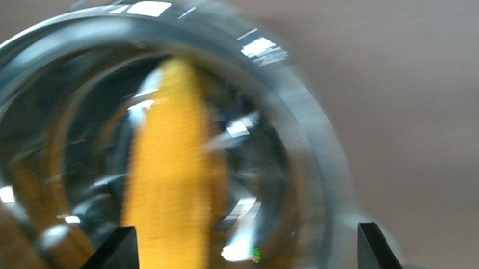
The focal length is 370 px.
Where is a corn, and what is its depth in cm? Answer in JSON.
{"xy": [166, 179], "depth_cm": 23.0}
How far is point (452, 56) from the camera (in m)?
0.32
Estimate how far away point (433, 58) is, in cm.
31.9
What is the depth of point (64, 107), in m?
0.26
